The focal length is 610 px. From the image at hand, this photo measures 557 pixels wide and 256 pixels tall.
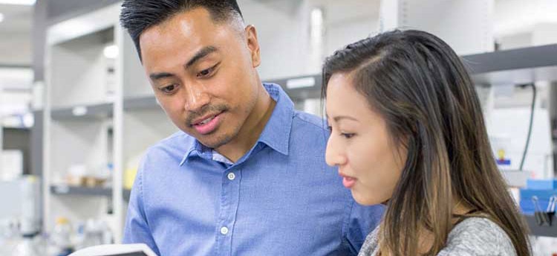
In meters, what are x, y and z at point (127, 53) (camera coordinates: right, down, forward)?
(-0.62, -0.30, 2.49)

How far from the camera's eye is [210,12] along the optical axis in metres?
1.17

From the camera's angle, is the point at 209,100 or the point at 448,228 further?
the point at 209,100

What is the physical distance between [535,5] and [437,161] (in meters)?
6.00

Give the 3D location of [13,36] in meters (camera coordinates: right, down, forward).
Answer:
(-3.71, -1.28, 8.48)

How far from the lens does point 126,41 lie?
8.14 ft

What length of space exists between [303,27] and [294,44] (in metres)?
0.07

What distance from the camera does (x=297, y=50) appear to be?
2.07m

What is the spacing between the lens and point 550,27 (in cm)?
370

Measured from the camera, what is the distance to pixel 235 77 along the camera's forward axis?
115 cm

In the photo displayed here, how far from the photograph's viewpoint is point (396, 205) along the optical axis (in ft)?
2.94

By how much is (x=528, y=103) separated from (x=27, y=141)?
14.1ft

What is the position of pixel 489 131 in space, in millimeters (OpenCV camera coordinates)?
(839, 13, 2404)

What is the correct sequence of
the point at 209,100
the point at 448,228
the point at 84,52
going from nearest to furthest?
the point at 448,228 → the point at 209,100 → the point at 84,52

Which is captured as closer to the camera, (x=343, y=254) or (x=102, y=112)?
(x=343, y=254)

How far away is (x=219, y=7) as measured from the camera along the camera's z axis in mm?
1186

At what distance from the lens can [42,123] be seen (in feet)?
11.1

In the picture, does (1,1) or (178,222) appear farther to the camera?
(1,1)

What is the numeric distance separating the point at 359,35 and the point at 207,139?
7.20ft

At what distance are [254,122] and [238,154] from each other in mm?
76

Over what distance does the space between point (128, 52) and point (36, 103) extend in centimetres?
120

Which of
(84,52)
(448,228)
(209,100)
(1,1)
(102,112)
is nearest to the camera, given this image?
(448,228)

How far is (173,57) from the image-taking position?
112 centimetres
